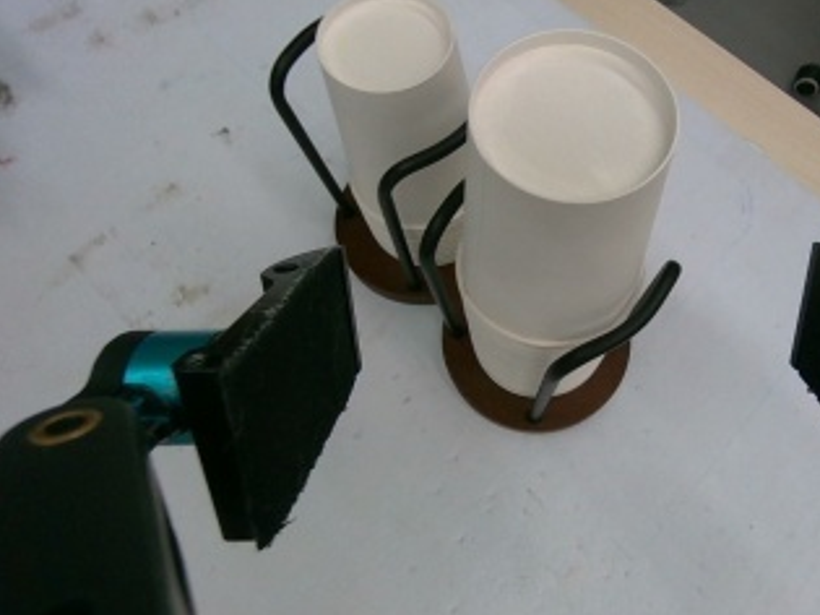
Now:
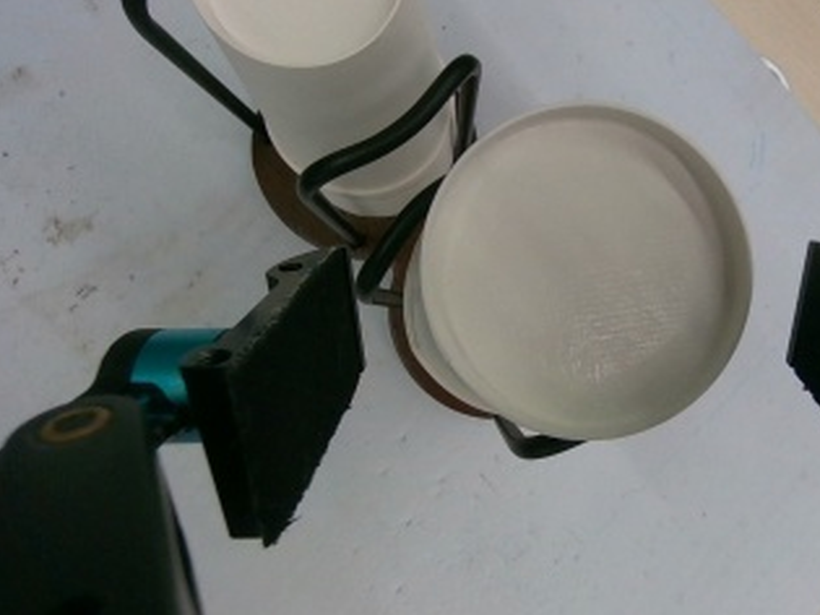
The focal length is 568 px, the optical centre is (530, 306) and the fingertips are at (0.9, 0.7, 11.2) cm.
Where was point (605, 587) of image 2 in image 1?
[661, 606]
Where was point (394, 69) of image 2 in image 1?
[444, 105]
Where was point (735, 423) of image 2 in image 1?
[766, 433]
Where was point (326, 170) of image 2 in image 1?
[395, 174]
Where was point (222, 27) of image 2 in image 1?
[330, 68]
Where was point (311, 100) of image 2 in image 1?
[385, 125]
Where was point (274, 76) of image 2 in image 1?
[360, 102]
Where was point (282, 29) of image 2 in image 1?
[370, 72]
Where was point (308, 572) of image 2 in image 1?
[367, 591]
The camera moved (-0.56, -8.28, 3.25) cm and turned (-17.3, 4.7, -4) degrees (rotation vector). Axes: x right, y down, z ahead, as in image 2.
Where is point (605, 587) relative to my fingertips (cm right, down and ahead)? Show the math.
In image 1: (661, 606)
Lens distortion: small
Corrected for the turn = (661, 606) rotated by (17.3, -4.7, 4) degrees = (589, 415)
Shift in y = 415 - 587 = -172 px
Pixels from centre = 415 - 306 = 109 px
Depth = (focal length * move down - pixels from centre * move ahead) / shift = (568 * (-8.28) - 109 * 3.25) / (-172) = (-4703.04 - 354.25) / (-172) = -5057.29 / (-172) = 29.4 cm
Right of the camera = (x - centre x) * depth / focal length = (605 - 530) * 29.4 / 568 = 3.9 cm
Down from the camera = (y - centre y) * depth / focal length = (587 - 306) * 29.4 / 568 = 14.5 cm
Offset = (right, down, depth) - fingertips = (3.9, 14.5, 29.4) - (0.9, 0.7, 11.2) = (3.0, 13.8, 18.2) cm
Between the fingers? no
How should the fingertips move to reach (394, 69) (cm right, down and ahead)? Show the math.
In image 1: (444, 105)
Lens distortion: small
Corrected for the turn = (444, 105) rotated by (17.3, -4.7, 4) degrees = (399, -134)
Shift in y = -134 - 69 = -203 px
Pixels from centre = -134 - 306 = -440 px
Depth = (focal length * move down - pixels from centre * move ahead) / shift = (568 * (-8.28) - (-440) * 3.25) / (-203) = (-4703.04 - (-1430)) / (-203) = -3273.04 / (-203) = 16.1 cm
Right of the camera = (x - centre x) * depth / focal length = (394 - 530) * 16.1 / 568 = -3.9 cm
Down from the camera = (y - centre y) * depth / focal length = (69 - 306) * 16.1 / 568 = -6.7 cm
Offset = (right, down, depth) - fingertips = (-3.9, -6.7, 16.1) - (0.9, 0.7, 11.2) = (-4.8, -7.4, 4.9) cm
Between the fingers? no
